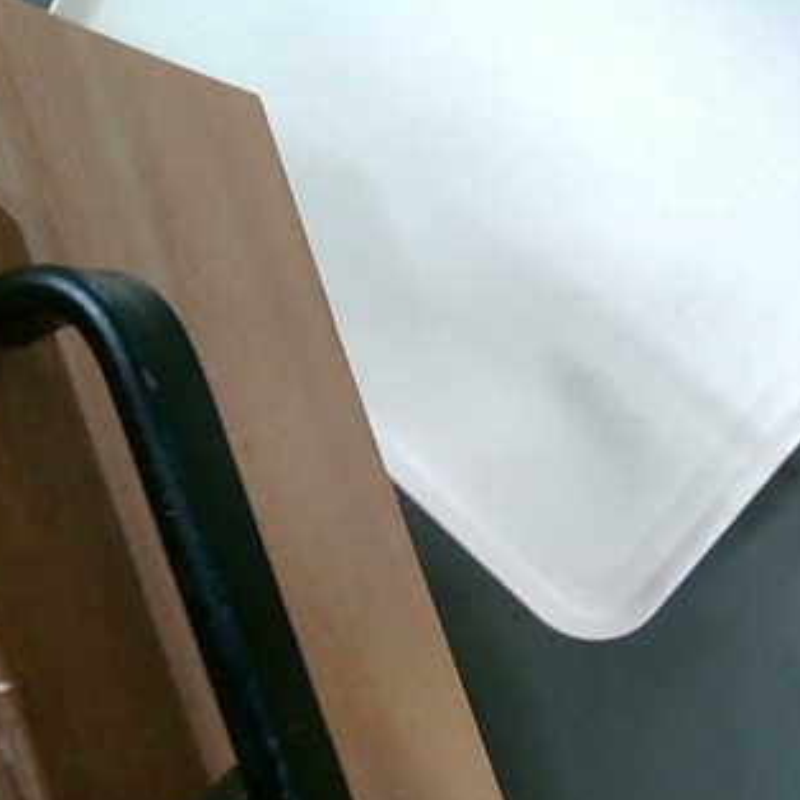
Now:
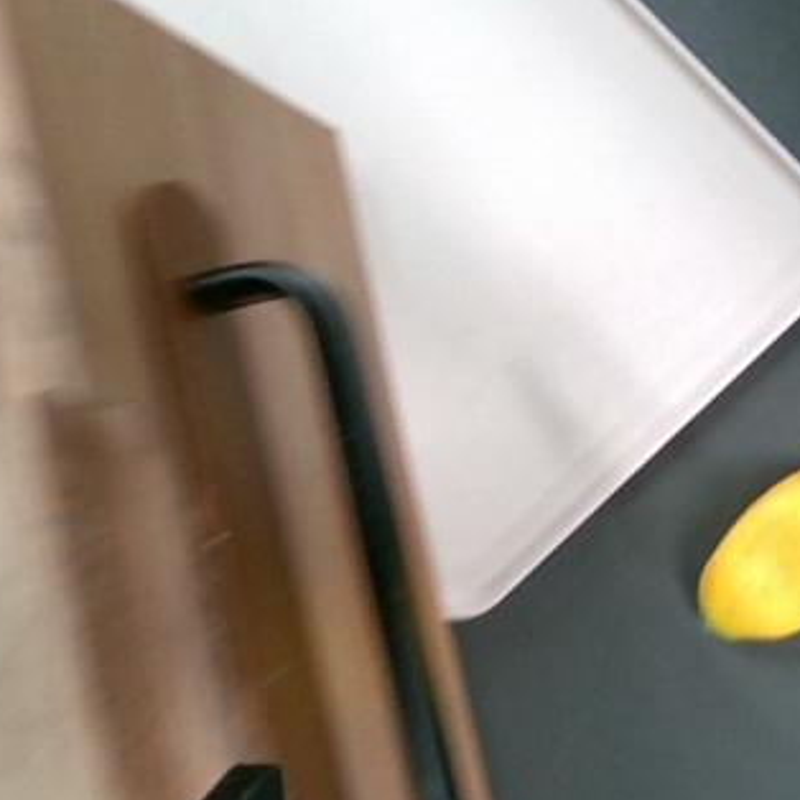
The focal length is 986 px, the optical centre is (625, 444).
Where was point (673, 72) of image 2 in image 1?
out of view
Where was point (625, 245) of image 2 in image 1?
[756, 162]
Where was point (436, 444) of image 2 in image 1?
[557, 434]
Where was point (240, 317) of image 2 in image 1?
moved
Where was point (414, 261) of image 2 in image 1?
[505, 221]
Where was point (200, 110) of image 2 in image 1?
moved
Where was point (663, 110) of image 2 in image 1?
out of view
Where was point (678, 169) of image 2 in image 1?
out of view
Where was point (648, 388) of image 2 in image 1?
out of view
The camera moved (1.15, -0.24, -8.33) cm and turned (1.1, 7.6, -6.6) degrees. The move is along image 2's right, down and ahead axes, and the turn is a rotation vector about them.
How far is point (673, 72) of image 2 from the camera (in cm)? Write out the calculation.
In image 1: out of view, so can't triangulate
Depth by eye ≈ 44.6 cm
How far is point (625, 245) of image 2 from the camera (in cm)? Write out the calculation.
In image 1: (756, 162)
Lens distortion: small
Corrected for the turn = (756, 162) rotated by (-1.1, -7.6, 6.6) degrees = (654, 194)
Disparity in y = 194 - 245 = -51 px
Pixels from centre = 194 - 444 = -250 px
Depth = (focal length × move down - pixels from centre × move ahead) / disparity = (986 × (-0.24) - (-250) × (-8.33)) / (-51) = (-236.64 - 2082.5) / (-51) = -2319.14 / (-51) = 45.5 cm
